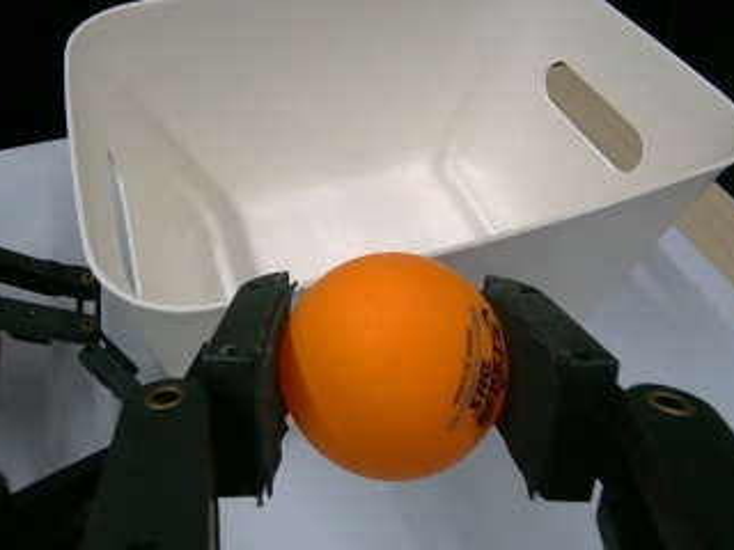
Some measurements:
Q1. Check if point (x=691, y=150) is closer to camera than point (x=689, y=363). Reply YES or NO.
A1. YES

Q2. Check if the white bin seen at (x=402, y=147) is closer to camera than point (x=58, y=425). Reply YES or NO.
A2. NO

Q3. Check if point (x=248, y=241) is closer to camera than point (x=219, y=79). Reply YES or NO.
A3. NO

